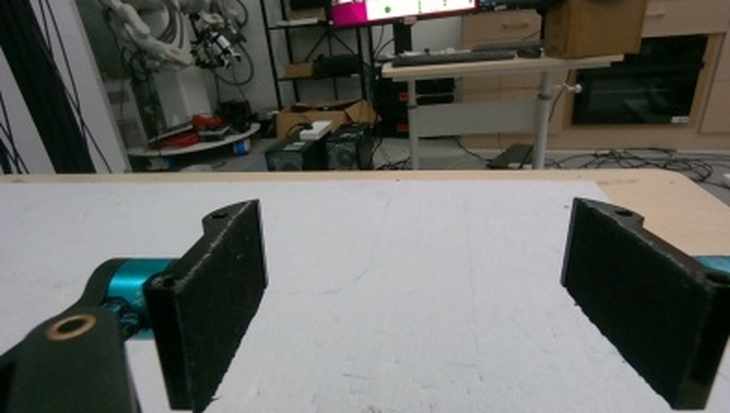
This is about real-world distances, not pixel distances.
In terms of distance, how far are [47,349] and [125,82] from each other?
3353 mm

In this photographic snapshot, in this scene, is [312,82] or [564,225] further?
[312,82]

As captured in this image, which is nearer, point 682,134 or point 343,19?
point 343,19

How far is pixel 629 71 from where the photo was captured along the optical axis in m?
2.289

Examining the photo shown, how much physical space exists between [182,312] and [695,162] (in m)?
2.870

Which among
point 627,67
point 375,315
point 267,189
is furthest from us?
point 627,67

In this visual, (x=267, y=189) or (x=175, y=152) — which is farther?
(x=175, y=152)

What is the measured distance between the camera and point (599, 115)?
2.430 m

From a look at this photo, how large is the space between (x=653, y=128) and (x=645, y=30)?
568 millimetres

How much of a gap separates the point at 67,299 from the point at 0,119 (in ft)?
4.069

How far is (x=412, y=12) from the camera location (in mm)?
1646

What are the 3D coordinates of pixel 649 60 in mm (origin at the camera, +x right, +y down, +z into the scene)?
(1613, -831, 2236)

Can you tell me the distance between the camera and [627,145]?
244.0 centimetres

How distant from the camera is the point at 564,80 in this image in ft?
7.860

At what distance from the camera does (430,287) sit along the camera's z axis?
25.9cm

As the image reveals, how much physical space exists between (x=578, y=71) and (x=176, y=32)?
265.3cm

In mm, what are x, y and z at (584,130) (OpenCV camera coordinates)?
(1370, -474, 2476)

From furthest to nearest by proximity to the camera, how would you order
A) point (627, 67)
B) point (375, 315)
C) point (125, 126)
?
point (125, 126) > point (627, 67) > point (375, 315)

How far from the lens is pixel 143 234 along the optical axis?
0.372 m

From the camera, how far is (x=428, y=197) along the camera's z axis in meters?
0.388

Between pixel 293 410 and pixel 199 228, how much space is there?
0.766 feet

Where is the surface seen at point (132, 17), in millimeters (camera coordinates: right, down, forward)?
(-1421, -1156, 2468)

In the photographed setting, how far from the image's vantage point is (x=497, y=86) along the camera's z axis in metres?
2.471
